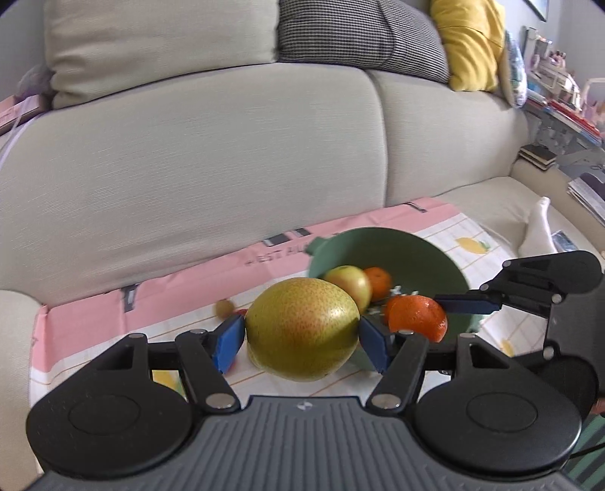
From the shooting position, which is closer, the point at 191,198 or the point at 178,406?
the point at 178,406

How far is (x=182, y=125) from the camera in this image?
1.169 feet

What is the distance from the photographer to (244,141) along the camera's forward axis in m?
0.407

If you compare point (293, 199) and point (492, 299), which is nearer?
point (492, 299)

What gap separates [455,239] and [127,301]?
1.880 feet

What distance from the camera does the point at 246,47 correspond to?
380mm

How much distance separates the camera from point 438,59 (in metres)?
0.526

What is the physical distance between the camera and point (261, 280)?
0.387 m

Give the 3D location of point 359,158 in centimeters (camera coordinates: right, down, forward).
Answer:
(10.7, -18.0, 51.7)

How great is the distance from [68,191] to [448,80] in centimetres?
88.5

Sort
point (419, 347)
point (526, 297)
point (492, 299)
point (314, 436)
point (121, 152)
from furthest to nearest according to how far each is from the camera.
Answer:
point (121, 152) → point (492, 299) → point (526, 297) → point (419, 347) → point (314, 436)

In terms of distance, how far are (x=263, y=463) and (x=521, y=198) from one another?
964mm

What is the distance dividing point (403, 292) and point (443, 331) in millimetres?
206

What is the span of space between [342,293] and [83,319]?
1.343 feet

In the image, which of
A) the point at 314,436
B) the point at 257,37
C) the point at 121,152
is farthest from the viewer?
the point at 257,37

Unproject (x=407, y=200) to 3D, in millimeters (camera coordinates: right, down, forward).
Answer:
(245, -121, 628)

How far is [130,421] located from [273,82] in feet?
1.590

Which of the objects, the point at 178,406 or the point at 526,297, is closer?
the point at 178,406

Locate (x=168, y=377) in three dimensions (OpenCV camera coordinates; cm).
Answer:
(-15.2, 14.1, 26.8)

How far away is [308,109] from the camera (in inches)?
17.33

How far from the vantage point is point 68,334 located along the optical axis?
0.983 feet

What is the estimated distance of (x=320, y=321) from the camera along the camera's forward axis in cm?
12.6

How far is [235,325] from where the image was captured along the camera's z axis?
0.408 ft
